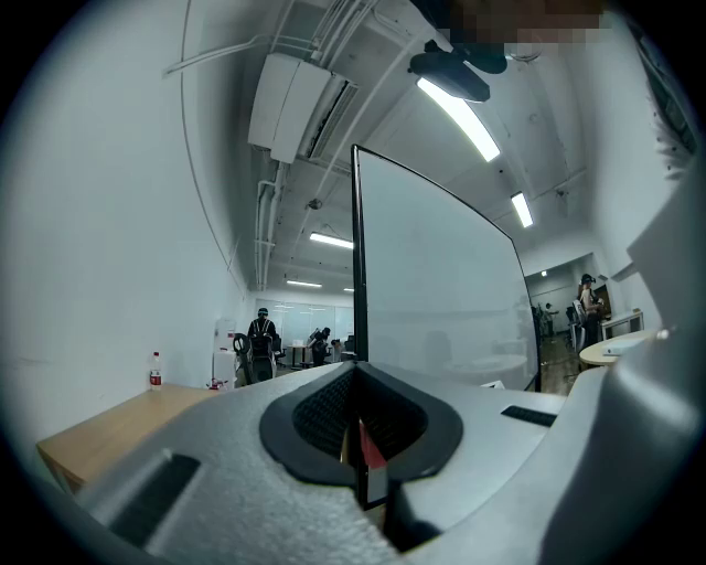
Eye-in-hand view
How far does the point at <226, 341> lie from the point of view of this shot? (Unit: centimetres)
194.8 cm.

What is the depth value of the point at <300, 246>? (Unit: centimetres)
421.9 cm.

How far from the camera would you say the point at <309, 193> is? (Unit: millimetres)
2681 mm.

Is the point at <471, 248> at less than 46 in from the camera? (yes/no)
Yes.

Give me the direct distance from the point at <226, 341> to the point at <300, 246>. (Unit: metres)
2.896 m.

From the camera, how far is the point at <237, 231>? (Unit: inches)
94.8 in.

